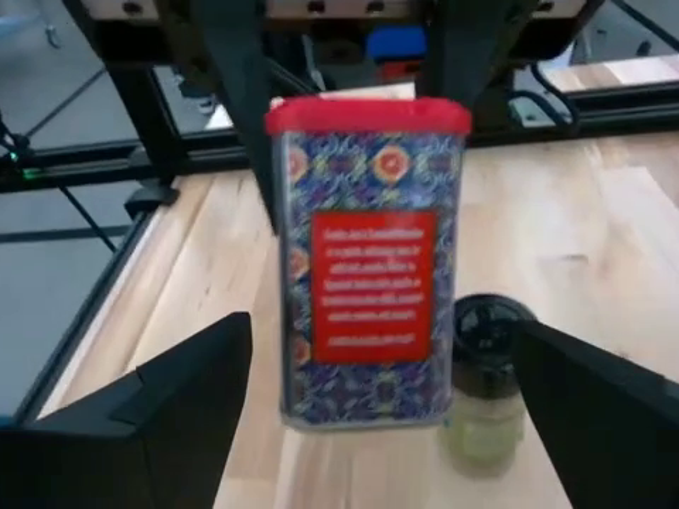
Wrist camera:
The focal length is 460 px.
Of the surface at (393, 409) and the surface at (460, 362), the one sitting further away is the surface at (460, 362).
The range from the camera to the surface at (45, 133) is 267.2cm.
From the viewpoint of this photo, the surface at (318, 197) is 9.8cm away.
